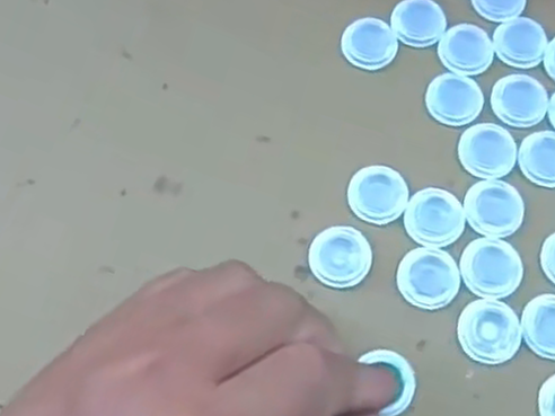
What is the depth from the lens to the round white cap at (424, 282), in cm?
31.9
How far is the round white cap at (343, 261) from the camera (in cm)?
32.1
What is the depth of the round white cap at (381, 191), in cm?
33.2
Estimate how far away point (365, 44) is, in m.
0.35
